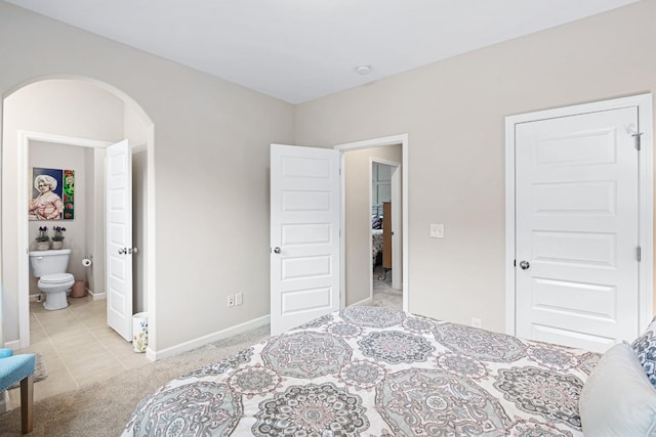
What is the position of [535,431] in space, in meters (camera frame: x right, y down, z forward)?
(0.60, 0.61, 0.92)

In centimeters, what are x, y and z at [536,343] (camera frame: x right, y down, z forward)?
(102, 61, 156)

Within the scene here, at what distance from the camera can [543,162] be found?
7.80 feet

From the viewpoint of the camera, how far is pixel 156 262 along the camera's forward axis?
278cm

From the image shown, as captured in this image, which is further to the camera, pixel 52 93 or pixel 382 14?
pixel 52 93

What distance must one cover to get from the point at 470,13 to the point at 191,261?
3025 millimetres

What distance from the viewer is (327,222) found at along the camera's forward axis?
3605 mm

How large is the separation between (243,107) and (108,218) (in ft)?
6.43

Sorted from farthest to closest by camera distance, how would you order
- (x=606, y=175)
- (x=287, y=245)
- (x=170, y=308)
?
(x=287, y=245) > (x=170, y=308) > (x=606, y=175)

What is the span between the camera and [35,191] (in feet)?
14.6

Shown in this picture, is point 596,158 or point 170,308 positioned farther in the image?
point 170,308

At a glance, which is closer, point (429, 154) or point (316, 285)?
point (429, 154)

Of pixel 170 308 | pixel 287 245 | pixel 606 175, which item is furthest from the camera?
pixel 287 245

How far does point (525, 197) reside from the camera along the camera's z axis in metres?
2.46

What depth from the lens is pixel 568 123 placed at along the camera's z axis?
2.28 m

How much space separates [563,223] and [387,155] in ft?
9.50

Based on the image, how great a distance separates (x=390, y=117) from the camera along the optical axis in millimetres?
3213

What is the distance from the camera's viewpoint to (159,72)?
279 cm

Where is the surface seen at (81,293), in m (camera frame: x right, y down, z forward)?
(-3.60, 1.09, 4.68)

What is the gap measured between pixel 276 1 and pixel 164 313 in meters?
2.62

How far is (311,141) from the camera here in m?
3.94

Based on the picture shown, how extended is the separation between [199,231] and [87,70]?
4.99 ft

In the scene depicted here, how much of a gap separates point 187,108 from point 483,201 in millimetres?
2761
